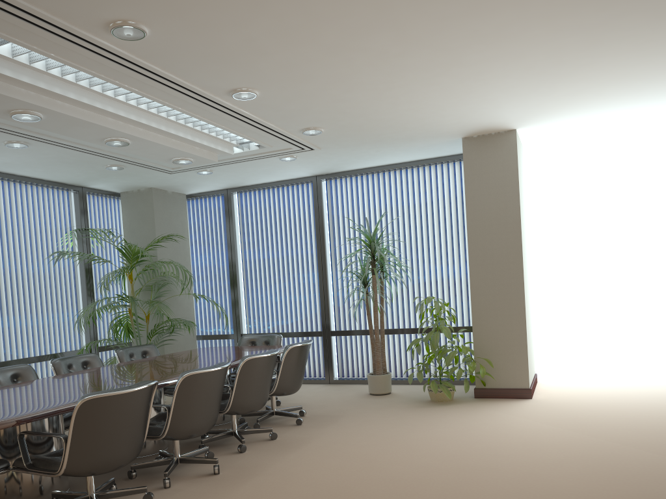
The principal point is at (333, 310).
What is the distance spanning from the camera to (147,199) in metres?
8.42

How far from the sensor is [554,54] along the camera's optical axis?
431cm

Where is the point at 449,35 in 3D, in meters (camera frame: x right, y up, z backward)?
(0.78, 1.85, -3.85)

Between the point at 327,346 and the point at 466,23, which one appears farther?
the point at 327,346

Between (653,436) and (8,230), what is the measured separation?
7303 mm

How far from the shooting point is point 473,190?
21.7 ft

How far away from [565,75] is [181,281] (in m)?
5.63

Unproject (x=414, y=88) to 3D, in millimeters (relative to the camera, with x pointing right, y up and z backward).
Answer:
(689, 1880, -4844)

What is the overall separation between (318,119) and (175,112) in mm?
1331

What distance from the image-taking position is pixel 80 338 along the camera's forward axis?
805 centimetres

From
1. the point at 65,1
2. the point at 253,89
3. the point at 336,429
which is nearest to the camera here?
the point at 65,1

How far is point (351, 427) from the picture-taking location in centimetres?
573

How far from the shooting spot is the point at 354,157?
287 inches

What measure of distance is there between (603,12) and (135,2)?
2859 millimetres

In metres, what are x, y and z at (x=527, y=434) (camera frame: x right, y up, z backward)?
(1.72, -1.09, -5.06)

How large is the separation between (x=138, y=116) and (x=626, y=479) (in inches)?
186

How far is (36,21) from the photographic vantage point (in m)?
3.28

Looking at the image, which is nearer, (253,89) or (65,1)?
(65,1)

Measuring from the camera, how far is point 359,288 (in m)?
7.09

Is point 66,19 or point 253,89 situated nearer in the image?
point 66,19

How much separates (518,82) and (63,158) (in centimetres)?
486

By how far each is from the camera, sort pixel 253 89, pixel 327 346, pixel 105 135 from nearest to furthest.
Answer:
1. pixel 253 89
2. pixel 105 135
3. pixel 327 346

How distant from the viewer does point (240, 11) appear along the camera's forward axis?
11.0ft
